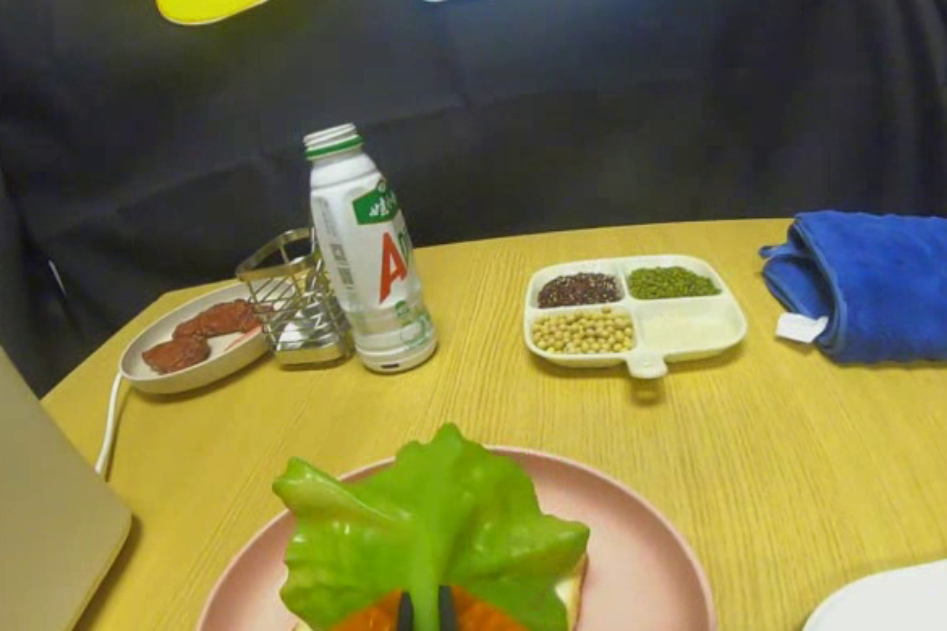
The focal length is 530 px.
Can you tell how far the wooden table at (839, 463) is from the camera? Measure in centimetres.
22.1 centimetres.
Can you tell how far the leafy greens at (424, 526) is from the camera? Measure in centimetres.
16.0 centimetres.
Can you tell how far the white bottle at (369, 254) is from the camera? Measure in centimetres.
34.8 centimetres.
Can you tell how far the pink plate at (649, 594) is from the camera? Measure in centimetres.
18.5 centimetres.
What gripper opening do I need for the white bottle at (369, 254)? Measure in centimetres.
6.1 centimetres.
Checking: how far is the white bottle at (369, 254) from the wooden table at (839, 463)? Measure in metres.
0.327 metres.
